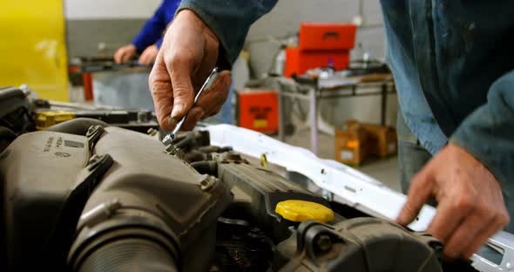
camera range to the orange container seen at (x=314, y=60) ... 14.2 ft
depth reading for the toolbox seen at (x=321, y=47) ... 14.0 ft
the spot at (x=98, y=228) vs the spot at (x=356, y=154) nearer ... the spot at (x=98, y=228)
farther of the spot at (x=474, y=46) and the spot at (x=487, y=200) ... the spot at (x=474, y=46)
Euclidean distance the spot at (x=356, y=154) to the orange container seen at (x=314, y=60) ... 2.2 ft
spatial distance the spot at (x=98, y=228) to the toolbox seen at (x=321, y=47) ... 10.0 ft
